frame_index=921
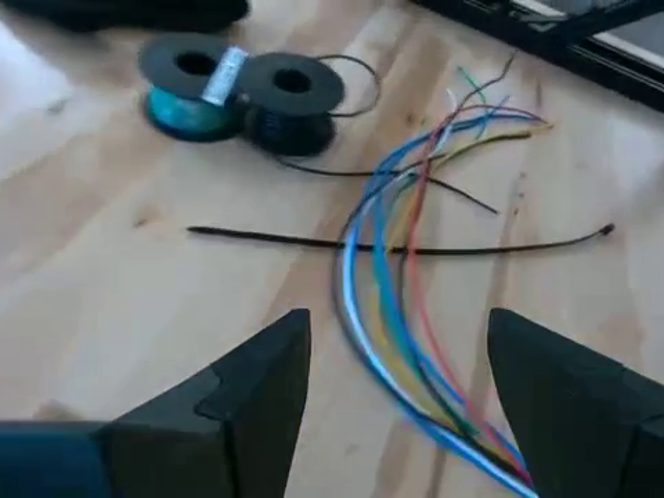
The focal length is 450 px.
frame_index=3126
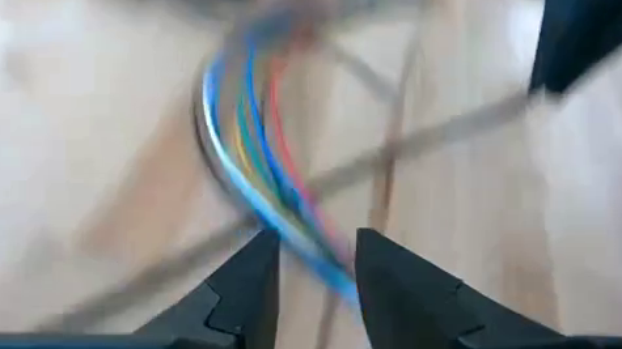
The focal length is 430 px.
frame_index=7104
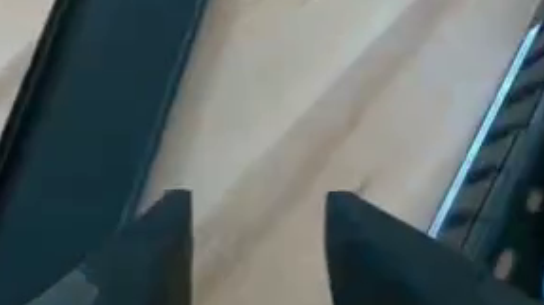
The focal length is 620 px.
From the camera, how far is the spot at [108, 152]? I'd estimate 21.4 cm.
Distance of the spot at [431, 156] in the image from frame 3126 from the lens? Its depth is about 25.7 cm.
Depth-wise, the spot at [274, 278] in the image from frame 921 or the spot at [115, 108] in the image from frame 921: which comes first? The spot at [274, 278] in the image from frame 921 is closer to the camera.
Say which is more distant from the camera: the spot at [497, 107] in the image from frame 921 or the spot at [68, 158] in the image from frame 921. The more distant is the spot at [497, 107] in the image from frame 921.
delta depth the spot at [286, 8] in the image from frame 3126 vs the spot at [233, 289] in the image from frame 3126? The spot at [286, 8] in the image from frame 3126 is farther by 23.1 cm.
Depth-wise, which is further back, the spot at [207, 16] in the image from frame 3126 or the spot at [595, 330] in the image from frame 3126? The spot at [207, 16] in the image from frame 3126, by depth.
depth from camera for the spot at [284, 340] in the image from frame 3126 Maybe 16.3 cm.
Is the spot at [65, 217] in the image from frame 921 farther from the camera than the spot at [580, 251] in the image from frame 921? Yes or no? no
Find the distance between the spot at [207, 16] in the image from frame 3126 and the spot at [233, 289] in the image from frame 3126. About 23.5 cm apart.
